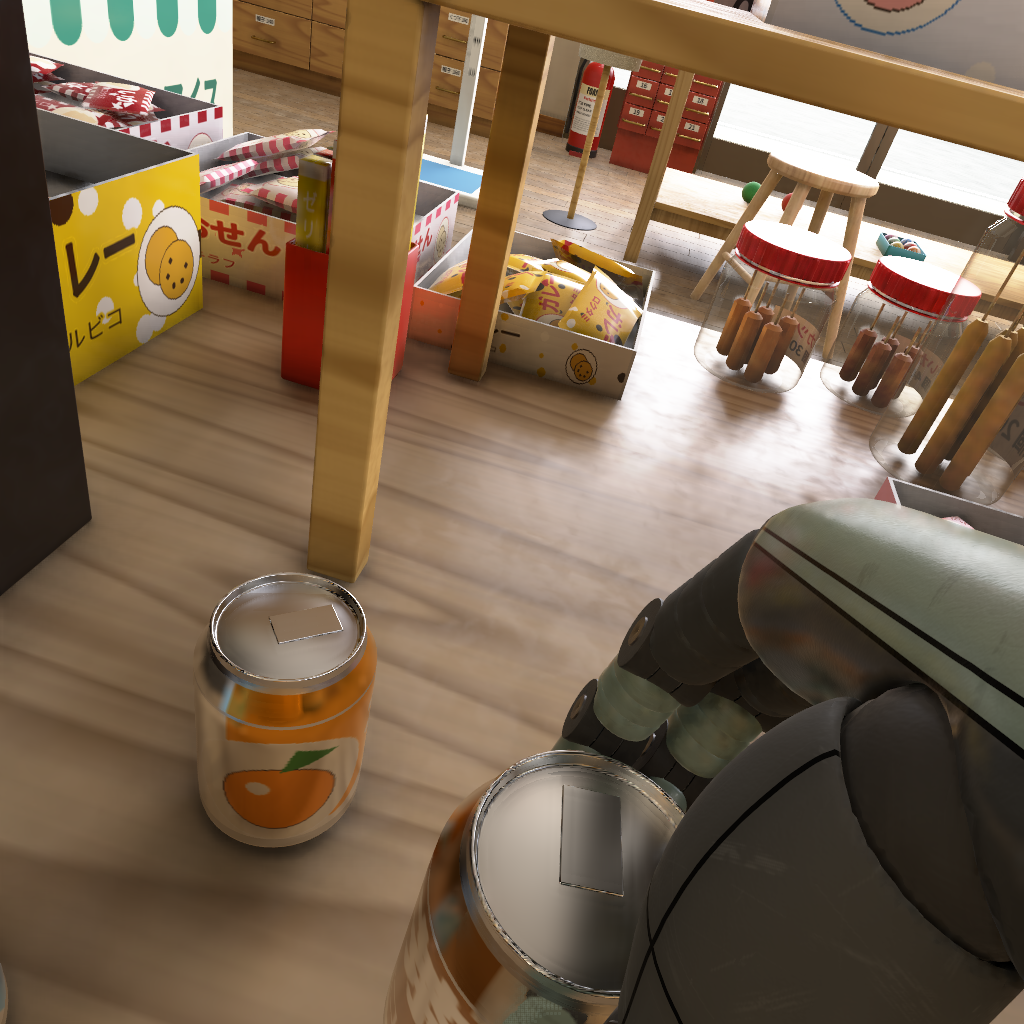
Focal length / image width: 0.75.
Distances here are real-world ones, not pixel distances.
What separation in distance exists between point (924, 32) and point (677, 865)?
0.381 metres

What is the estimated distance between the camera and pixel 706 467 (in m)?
0.655

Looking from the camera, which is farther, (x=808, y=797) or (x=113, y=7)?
(x=113, y=7)

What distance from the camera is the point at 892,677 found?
9.2cm

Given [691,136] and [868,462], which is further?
[691,136]

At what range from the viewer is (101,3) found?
1.406 meters

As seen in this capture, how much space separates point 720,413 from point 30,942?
64.4 cm

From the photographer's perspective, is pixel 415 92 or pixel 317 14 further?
pixel 317 14

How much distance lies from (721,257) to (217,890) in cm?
228.3

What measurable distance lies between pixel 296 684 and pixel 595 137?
3.870 m

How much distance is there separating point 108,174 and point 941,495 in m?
0.703

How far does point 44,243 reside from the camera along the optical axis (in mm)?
353

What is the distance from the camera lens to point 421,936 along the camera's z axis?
173 millimetres

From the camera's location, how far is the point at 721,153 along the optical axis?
393.3cm

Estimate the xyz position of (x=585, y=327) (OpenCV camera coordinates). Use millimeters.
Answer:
(66, -167, 706)

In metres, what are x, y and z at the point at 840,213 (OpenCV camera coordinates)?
(1.649, -1.498, 3.924)

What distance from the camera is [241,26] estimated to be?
11.632ft

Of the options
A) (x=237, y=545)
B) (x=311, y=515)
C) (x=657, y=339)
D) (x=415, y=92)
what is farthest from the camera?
(x=657, y=339)

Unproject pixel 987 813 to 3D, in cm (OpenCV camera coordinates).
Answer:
(4.3, 2.7, 7.0)

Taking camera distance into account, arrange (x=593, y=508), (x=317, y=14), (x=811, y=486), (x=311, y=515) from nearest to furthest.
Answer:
(x=311, y=515)
(x=593, y=508)
(x=811, y=486)
(x=317, y=14)

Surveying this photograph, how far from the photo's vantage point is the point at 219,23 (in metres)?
1.761

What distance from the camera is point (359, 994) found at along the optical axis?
28.7 centimetres

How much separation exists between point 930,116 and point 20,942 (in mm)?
430
